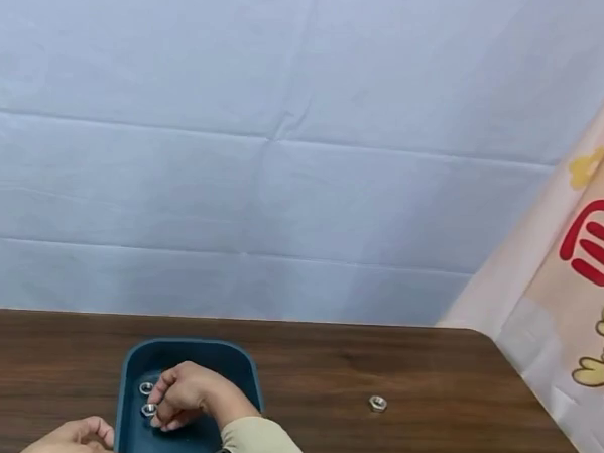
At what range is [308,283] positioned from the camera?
2.444 ft

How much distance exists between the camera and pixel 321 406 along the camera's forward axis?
2.111 ft

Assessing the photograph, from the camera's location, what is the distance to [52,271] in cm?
64.5

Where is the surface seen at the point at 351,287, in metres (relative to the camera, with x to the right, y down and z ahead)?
(0.073, 0.103, 0.763)

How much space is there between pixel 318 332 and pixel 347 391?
12.7cm

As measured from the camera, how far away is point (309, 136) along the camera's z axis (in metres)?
0.59

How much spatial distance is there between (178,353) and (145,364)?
0.05 m

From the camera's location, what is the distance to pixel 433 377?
748mm

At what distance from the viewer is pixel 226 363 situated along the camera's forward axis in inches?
24.07

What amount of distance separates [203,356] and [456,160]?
402mm

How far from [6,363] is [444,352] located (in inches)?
25.87

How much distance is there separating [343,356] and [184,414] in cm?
29.3

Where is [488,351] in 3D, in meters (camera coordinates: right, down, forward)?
(0.279, 0.218, 0.827)

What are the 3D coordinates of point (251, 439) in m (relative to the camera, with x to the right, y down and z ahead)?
(-0.042, 0.214, 0.422)

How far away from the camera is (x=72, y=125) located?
1.705 feet

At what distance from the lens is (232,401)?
472mm

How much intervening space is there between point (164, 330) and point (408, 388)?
14.14 inches

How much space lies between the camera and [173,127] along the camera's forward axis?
1.791ft
